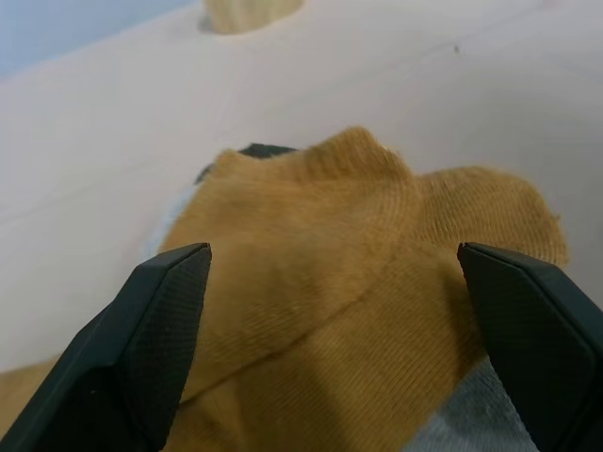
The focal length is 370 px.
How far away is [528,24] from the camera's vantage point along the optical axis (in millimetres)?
254

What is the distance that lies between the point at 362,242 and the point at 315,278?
18 mm

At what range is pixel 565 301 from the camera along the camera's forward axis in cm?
6.6

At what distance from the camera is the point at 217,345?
9.7cm

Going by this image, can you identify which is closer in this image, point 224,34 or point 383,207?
point 383,207

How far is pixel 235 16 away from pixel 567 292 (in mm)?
424

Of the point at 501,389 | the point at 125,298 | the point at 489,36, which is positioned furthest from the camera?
the point at 489,36

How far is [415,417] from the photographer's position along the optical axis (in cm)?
8.6

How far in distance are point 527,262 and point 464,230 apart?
3.2 centimetres

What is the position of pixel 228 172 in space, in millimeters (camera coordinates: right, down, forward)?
(-30, -23, 150)

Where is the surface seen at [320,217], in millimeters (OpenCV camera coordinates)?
(6, -4, 121)

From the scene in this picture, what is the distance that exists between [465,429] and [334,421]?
3.4 cm

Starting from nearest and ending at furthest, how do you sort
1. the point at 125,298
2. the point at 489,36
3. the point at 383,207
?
1. the point at 125,298
2. the point at 383,207
3. the point at 489,36

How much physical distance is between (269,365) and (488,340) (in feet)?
0.173

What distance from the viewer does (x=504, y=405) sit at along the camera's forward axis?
8.9cm

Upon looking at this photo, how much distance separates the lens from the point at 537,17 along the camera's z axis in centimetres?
25.7

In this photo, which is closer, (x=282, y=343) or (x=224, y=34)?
(x=282, y=343)

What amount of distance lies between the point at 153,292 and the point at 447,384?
0.226ft

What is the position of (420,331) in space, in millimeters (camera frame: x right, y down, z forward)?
(29, 26, 93)

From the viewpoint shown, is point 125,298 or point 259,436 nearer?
point 125,298

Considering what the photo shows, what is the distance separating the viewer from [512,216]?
109 millimetres

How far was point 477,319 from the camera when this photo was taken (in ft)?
0.288

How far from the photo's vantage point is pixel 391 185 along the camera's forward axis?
0.120m
